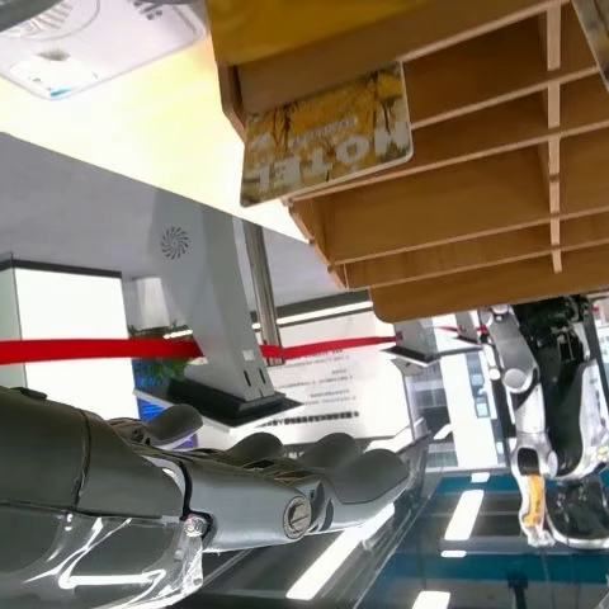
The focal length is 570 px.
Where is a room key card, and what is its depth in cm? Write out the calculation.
Location: (325, 133)
Endpoints: (243, 161), (407, 111)
Span in the image = √((407 - 243)² + (161 - 111)²) = 171 px
Real span ≈ 5.5 cm
Distance from the camera = focal length × real span / span in the image = 570 × 5.5 / 171 = 18.3 cm
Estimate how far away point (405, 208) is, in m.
0.26
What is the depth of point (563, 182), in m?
0.24
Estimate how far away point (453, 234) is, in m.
0.25
